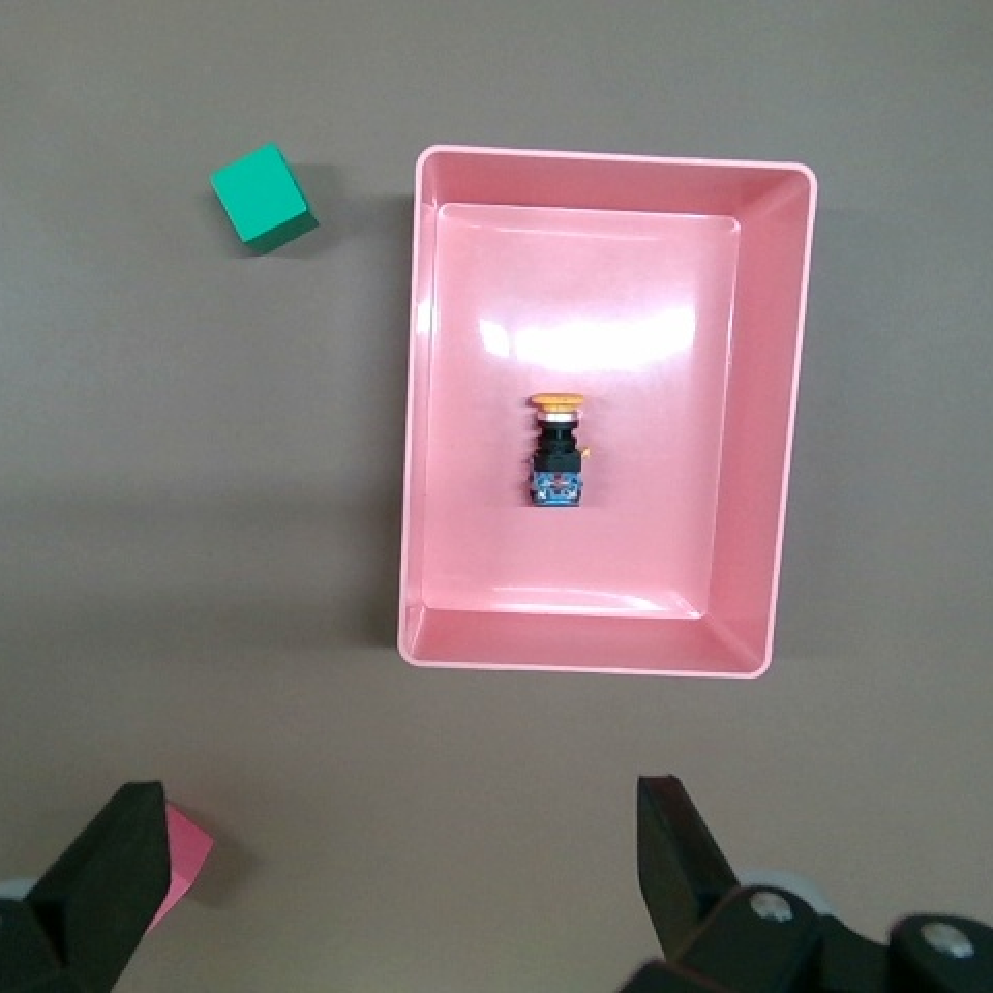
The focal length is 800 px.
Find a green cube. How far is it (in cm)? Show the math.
Pixel: (259, 195)
Opposite edges: (231, 217), (297, 182)
Apparent size = √((297 − 231)² + (217 − 182)²) = 75 px
Physical size ≈ 4.9 cm
Depth = focal length × physical size ÷ apparent size = 800 × 4.9 ÷ 75 = 52.3 cm
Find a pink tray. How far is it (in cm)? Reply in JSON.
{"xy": [638, 284], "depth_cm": 57.5}
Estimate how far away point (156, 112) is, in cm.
55.9
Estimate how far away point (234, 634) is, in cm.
61.3
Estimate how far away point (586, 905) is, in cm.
64.6
